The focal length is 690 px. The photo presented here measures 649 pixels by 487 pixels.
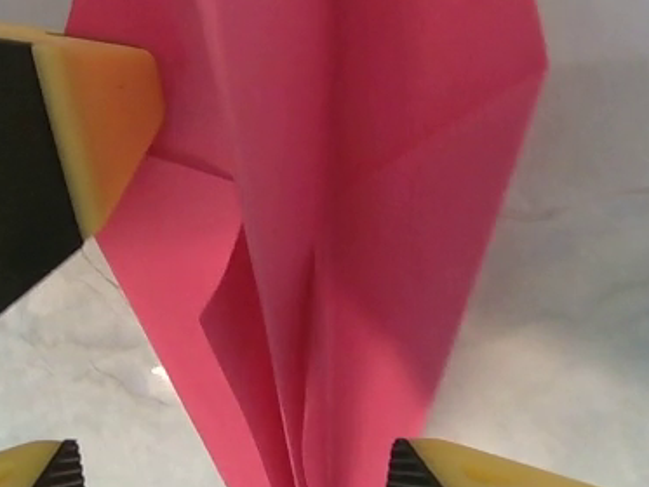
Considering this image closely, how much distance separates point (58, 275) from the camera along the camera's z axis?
16.2 cm

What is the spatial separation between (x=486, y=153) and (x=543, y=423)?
5.1 centimetres

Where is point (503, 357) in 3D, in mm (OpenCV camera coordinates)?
(32, 21, 133)

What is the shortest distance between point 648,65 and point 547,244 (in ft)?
0.110

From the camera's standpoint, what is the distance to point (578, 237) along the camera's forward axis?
0.413 feet

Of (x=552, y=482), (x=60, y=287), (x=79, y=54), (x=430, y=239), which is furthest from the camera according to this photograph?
(x=60, y=287)

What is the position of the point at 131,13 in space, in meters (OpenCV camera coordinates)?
(-0.041, -0.049, 0.139)

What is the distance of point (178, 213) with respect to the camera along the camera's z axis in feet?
0.477

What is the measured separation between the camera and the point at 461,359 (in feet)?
0.445

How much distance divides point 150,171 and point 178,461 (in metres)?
0.069

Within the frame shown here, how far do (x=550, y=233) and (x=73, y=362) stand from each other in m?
0.113

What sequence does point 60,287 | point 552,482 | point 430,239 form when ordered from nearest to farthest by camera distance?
point 552,482
point 430,239
point 60,287

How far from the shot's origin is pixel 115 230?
0.496 feet

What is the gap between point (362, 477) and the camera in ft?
0.450

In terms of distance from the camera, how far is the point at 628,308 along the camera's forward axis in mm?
125

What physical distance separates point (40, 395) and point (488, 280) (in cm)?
11.5

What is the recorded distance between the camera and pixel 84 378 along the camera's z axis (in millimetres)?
165

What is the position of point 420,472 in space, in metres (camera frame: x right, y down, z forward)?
(0.011, 0.027, 0.083)

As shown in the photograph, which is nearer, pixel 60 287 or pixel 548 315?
pixel 548 315

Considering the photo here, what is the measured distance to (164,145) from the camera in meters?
0.144

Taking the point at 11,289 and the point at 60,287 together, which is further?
the point at 60,287

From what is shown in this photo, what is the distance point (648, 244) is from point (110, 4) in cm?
11.3

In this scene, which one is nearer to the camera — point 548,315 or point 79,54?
point 79,54
